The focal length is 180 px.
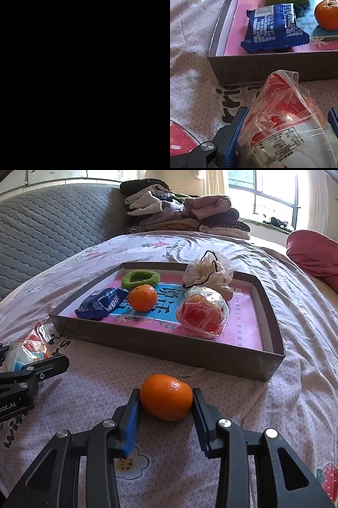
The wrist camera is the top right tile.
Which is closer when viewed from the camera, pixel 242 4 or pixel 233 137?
pixel 233 137

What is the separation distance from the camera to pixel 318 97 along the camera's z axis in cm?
14.7

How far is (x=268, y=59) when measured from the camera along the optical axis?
0.143 meters

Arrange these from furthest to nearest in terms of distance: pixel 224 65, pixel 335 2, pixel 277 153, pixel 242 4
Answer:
pixel 242 4
pixel 335 2
pixel 224 65
pixel 277 153

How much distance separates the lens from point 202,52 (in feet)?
0.646

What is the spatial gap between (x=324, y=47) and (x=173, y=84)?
166 mm

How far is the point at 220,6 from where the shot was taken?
26.0cm

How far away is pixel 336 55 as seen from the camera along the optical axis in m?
0.136

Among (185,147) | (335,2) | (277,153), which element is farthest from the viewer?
(335,2)

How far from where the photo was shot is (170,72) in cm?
18.9

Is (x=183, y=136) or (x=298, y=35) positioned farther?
(x=298, y=35)

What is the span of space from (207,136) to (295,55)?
3.76 inches

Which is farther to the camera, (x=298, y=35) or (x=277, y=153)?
(x=298, y=35)

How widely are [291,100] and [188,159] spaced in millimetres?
55

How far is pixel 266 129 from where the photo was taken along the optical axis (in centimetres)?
7.7

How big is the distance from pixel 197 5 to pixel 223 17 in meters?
0.100

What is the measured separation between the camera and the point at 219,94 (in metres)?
0.165

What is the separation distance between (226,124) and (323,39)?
0.137 m

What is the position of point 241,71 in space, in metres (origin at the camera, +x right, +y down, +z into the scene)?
(-0.011, -0.010, 0.156)

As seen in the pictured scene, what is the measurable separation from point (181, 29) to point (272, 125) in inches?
8.24

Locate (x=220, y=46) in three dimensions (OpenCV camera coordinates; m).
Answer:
(-0.035, -0.037, 0.181)

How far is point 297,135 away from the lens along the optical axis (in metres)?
0.071

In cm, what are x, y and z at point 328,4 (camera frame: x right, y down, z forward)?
(8.1, -8.9, 17.6)
